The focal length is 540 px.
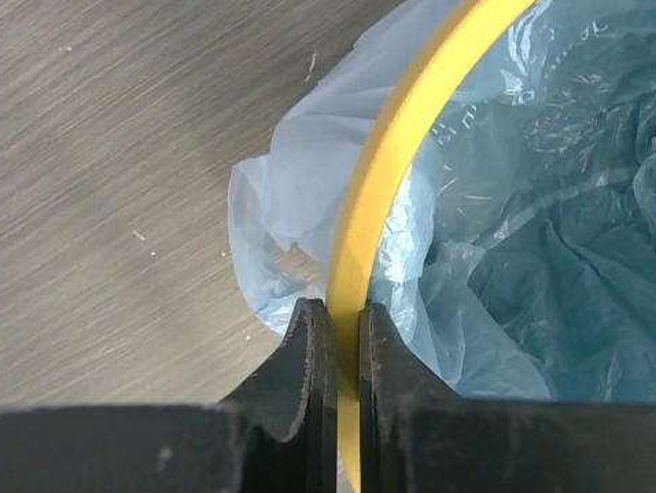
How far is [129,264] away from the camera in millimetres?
440

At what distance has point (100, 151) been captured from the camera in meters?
0.418

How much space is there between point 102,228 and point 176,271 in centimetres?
6.6

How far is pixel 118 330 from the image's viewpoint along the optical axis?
1.487 ft

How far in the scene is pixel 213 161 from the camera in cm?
41.9

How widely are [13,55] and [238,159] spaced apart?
0.583 feet

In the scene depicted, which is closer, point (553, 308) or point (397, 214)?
point (397, 214)

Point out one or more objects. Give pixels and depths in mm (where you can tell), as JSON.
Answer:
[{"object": "ring", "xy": [398, 155]}, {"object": "bag", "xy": [603, 184], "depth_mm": 329}]

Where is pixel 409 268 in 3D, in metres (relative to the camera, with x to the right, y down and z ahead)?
(0.023, 0.006, 0.154)

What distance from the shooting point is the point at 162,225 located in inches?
16.99

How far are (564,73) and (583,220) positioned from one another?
3.96 inches

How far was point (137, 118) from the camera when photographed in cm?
41.2

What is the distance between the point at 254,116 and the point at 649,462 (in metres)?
0.402

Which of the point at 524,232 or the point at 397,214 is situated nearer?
the point at 397,214

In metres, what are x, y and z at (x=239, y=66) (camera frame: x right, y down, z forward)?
(-0.065, -0.133, 0.402)

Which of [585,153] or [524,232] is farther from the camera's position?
[524,232]

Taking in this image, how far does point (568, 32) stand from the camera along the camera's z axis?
24.5 cm

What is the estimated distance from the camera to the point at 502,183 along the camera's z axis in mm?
340
